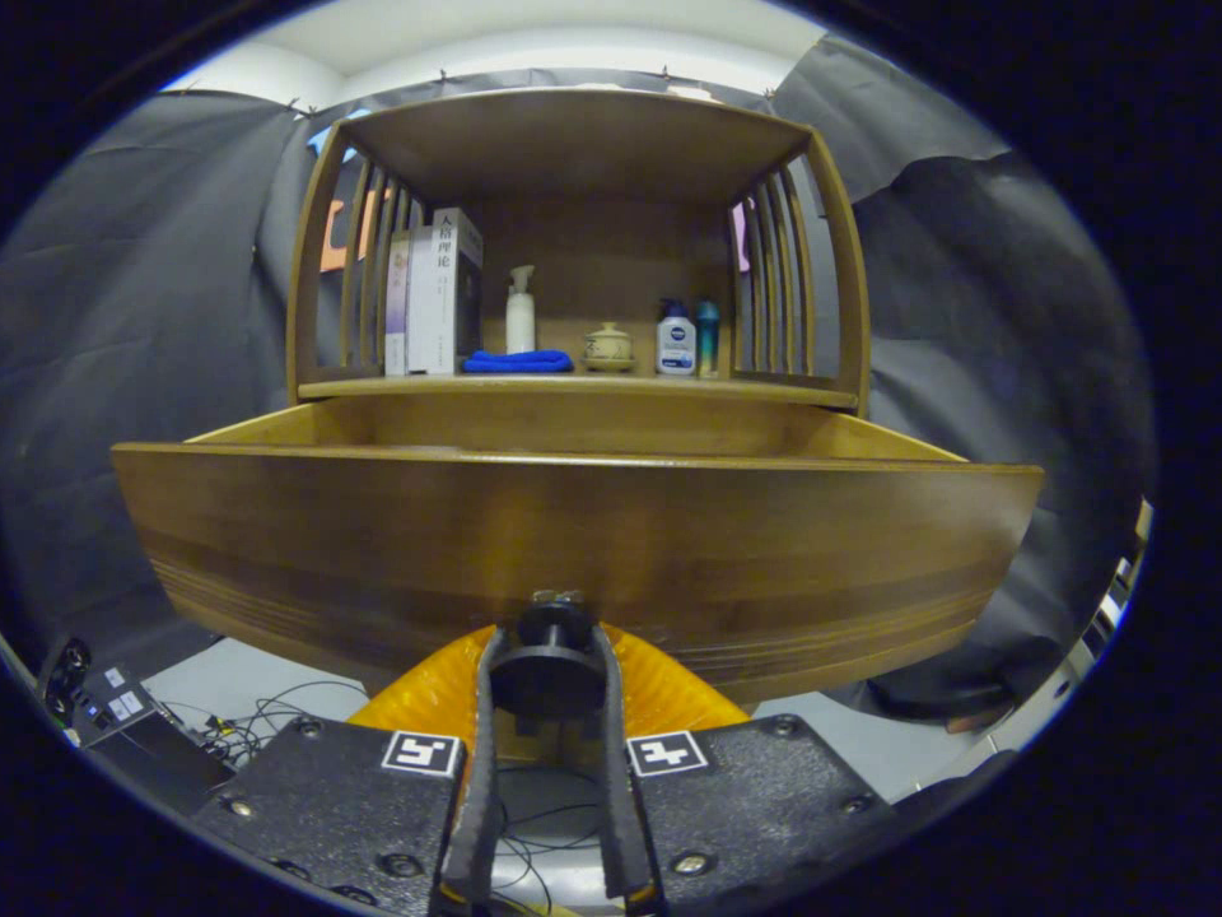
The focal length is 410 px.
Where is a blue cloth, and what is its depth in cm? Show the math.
Pixel: (540, 361)
Opposite edges: (465, 361), (572, 361)
Span in pixels = 572 - 465 = 107 px
Real span ~ 14.1 cm
Depth = focal length * real span / span in pixels = 410 * 14.1 / 107 = 54.0 cm
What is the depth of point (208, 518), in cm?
14.6
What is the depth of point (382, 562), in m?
0.148
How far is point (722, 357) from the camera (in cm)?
62.8
